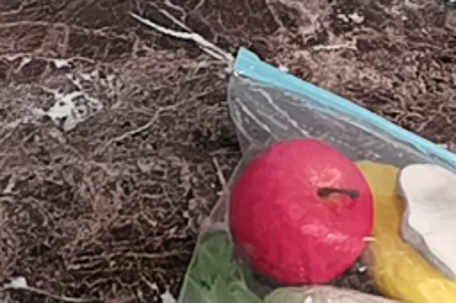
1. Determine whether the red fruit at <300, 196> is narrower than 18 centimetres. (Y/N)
Y
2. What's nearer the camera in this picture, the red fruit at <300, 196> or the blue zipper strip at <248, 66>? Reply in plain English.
Depth-wise, of the red fruit at <300, 196> and the blue zipper strip at <248, 66>, the nearer is the red fruit.
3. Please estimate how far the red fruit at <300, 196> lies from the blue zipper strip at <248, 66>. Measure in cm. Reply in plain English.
The actual distance between the red fruit at <300, 196> and the blue zipper strip at <248, 66> is close to 10.4 centimetres.
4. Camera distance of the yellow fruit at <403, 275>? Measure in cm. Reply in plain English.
The z-distance from the camera to the yellow fruit at <403, 275> is 32.8 centimetres.
